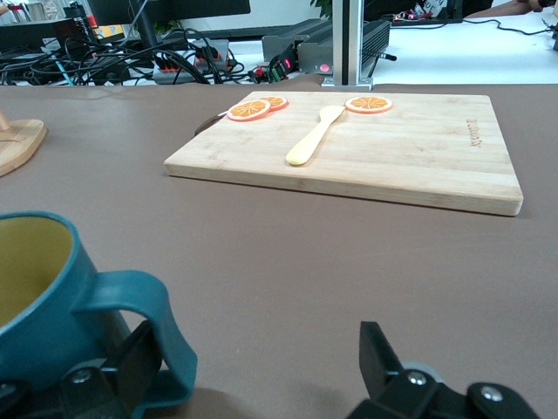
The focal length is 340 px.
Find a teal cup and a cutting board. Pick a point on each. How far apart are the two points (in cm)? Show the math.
Teal cup: at (63, 322), depth ≈ 11.0 cm
Cutting board: at (432, 152), depth ≈ 32.1 cm
Offset across the image ≈ 23.5 cm
Depth offset = 32.1 − 11.0 = 21.1 cm
Total distance = √(offset across the image² + depth offset²) = √(23.5² + 21.1²) = 31.6 cm
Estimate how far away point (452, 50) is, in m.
0.72
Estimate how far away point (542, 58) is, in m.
0.59
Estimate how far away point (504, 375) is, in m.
0.17
